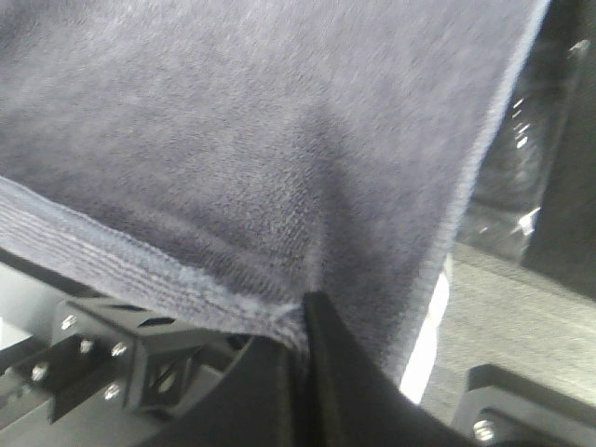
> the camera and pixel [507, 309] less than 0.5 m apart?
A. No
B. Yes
A. No
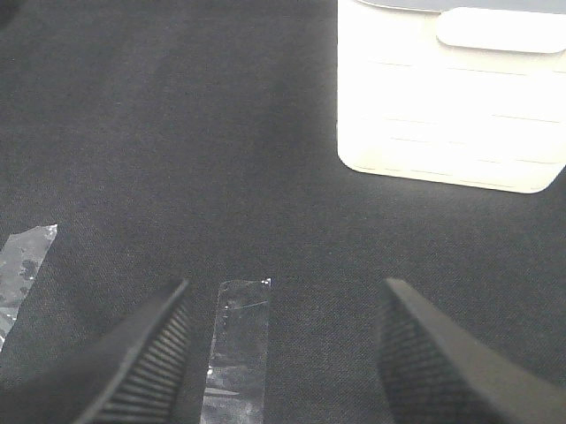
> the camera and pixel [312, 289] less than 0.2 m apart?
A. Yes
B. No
B. No
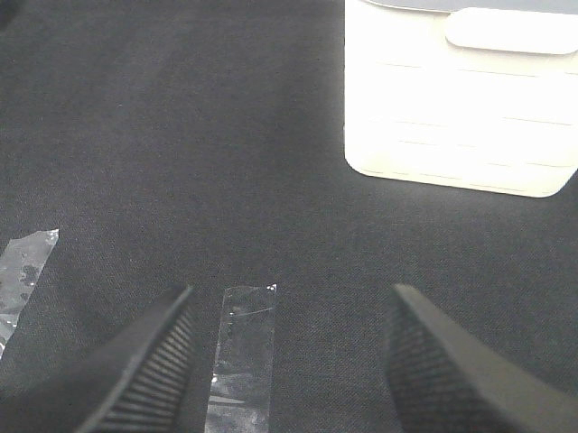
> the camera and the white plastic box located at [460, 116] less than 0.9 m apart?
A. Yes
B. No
A. Yes
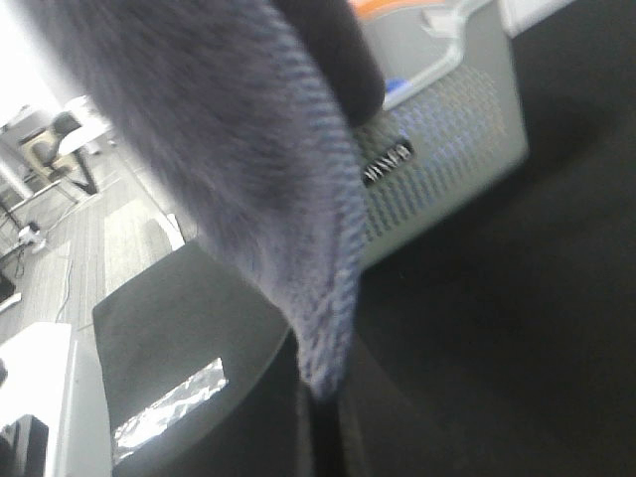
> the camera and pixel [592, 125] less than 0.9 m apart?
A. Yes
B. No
A. Yes
